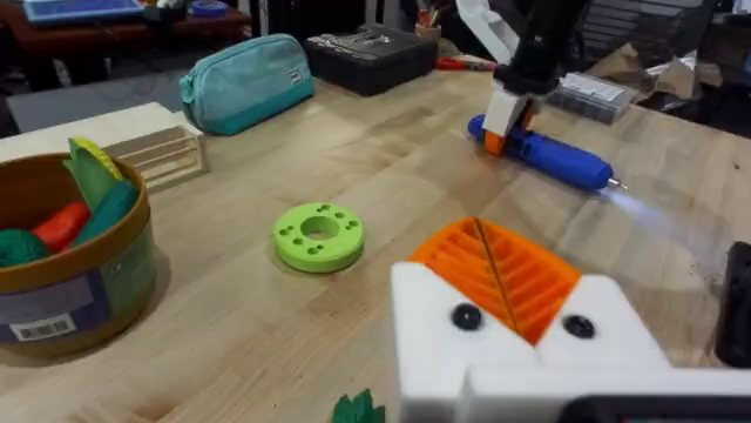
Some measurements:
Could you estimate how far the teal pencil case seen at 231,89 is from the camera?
58.1 cm.
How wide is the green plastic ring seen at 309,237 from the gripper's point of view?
It's about 8.5 cm across.
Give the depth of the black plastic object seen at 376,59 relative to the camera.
Roughly 72.1 cm.
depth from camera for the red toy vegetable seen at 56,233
Roughly 32.7 cm.
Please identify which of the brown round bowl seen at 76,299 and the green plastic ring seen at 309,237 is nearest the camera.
The brown round bowl.
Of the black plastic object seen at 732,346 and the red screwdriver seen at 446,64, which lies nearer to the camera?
The black plastic object is the nearer one.
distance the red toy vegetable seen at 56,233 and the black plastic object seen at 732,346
About 55.2 cm.
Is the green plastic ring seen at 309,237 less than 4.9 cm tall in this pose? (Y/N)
Y
